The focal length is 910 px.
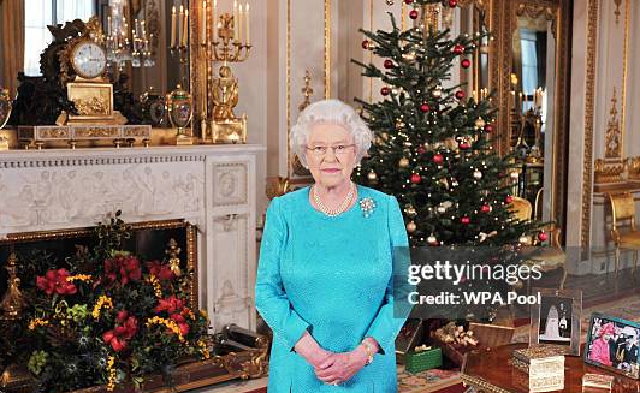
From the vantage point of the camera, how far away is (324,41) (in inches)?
271

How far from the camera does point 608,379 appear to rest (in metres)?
3.34

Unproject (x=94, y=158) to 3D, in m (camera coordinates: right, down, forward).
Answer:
(-1.29, -0.22, 5.23)

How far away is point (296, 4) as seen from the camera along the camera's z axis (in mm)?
6623

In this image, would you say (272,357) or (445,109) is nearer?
(272,357)

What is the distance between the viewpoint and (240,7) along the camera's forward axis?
606 centimetres

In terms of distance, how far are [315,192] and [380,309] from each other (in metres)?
0.43

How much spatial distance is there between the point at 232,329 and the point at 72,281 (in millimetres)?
1250

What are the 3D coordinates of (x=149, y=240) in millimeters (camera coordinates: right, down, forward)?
(-1074, 281, 5775)

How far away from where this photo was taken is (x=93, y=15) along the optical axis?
5.57 m

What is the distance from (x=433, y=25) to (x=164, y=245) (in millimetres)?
2309

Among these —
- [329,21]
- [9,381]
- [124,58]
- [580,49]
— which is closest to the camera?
[9,381]

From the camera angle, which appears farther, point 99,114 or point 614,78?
point 614,78

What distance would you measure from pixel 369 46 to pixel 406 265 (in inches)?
150

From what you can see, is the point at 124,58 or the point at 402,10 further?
the point at 402,10

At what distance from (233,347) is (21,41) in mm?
2246

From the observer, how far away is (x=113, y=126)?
5468mm

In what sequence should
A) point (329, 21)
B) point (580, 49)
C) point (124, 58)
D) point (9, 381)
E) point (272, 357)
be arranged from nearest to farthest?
point (272, 357), point (9, 381), point (124, 58), point (329, 21), point (580, 49)

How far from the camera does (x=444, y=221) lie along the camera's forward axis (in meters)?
5.79

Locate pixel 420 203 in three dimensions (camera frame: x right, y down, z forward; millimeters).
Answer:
(662, 48, 6018)

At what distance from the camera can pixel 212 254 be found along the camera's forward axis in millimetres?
5869

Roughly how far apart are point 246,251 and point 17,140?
1647mm

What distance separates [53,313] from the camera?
490cm
